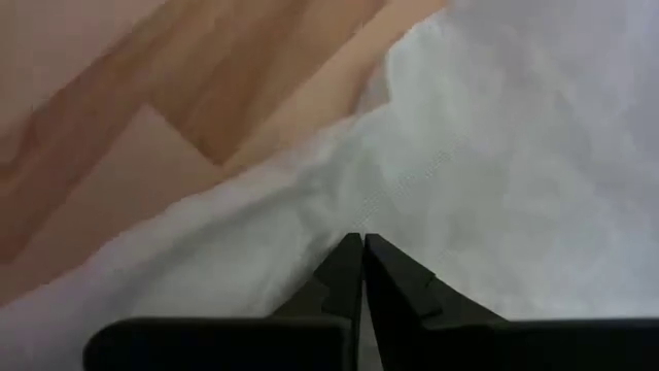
Input: Depth estimate for pixel column 126, row 24, please. Answer in cm. Leave out the unit.
Output: 9.5
Input: For this image, determine the depth of pixel column 584, row 110. Answer in cm. Leave out the unit.
Output: 13.2
Input: is the camera less than 28 cm away from pixel column 528, row 263
Output: Yes
Input: What's the camera's distance to pixel column 319, row 197? Answer in cm. Leave out the unit.
Output: 10.7
